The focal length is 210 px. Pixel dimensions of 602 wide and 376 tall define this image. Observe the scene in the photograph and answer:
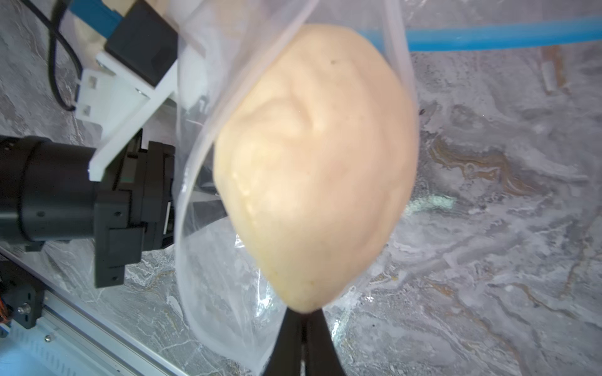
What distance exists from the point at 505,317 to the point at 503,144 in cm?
13.0

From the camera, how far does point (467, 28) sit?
0.16m

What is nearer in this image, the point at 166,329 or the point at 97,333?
the point at 166,329

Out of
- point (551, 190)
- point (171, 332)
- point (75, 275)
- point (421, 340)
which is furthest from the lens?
point (75, 275)

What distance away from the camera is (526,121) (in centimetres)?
15.5

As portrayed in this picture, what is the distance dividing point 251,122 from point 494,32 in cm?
20.2

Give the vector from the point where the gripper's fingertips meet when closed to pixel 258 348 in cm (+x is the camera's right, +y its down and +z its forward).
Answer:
(-4.7, 11.5, 13.3)

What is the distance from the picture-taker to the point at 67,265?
0.939ft

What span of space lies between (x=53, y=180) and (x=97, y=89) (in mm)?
56

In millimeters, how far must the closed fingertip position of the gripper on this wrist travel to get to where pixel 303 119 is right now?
76

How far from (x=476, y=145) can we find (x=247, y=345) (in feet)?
0.93

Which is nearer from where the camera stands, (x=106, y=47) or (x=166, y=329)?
(x=106, y=47)

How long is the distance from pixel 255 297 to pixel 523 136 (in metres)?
0.27

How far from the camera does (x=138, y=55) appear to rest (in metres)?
0.11

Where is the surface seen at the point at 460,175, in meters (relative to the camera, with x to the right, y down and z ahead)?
(0.127, -0.006, 0.169)

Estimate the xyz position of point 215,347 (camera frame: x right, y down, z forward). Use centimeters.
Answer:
(-9.8, 17.4, 24.1)

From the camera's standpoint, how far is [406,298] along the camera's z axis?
0.614ft

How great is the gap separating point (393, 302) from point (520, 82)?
0.19m

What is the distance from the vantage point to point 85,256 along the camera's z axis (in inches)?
10.88

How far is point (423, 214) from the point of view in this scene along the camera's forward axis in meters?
0.18

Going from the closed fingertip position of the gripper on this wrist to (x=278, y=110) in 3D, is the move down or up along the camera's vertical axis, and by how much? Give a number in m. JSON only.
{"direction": "up", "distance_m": 0.070}

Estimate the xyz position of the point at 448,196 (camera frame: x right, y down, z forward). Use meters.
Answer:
(0.120, 0.009, 0.172)

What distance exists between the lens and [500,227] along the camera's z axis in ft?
0.54

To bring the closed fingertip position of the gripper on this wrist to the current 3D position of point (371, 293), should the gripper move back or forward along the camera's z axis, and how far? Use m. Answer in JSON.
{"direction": "forward", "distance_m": 0.099}

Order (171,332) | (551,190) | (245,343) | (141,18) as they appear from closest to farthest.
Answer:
1. (141,18)
2. (551,190)
3. (245,343)
4. (171,332)

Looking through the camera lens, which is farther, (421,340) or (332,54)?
(421,340)

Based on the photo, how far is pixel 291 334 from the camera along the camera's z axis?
6.9 cm
